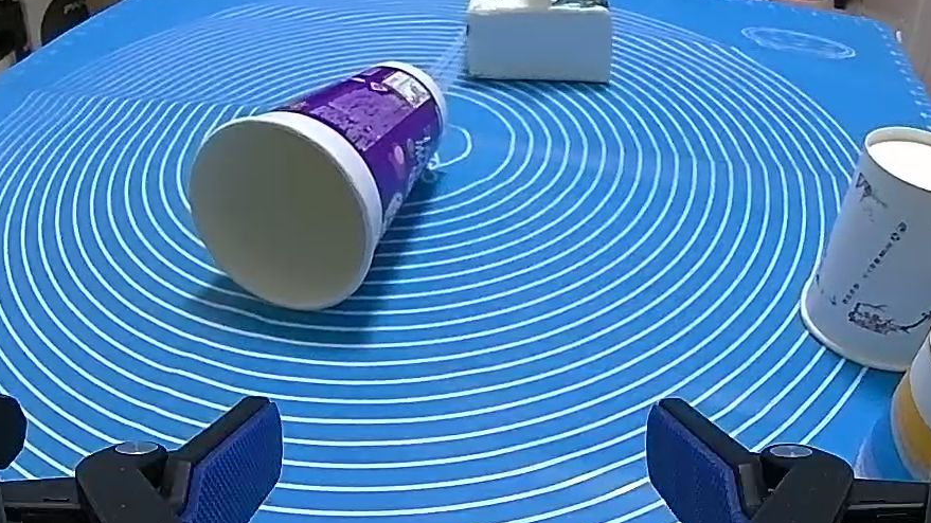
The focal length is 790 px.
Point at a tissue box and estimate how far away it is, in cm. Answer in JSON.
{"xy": [517, 38], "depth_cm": 47.3}
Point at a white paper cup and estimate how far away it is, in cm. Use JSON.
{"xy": [299, 191], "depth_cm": 28.4}
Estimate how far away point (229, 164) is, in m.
0.288
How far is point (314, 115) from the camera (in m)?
0.292
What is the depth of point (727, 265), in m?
0.337
